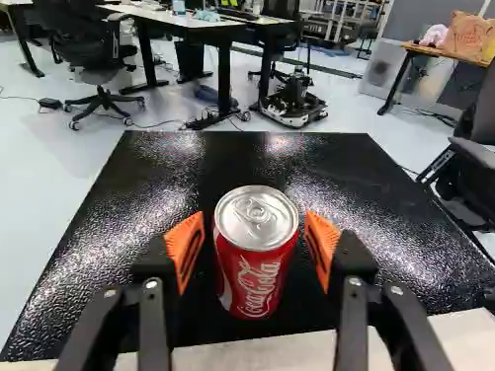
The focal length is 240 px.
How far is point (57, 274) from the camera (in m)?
0.207
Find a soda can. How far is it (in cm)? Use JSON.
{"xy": [253, 278], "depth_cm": 15.8}
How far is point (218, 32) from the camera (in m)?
1.569
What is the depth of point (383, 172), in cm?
38.3
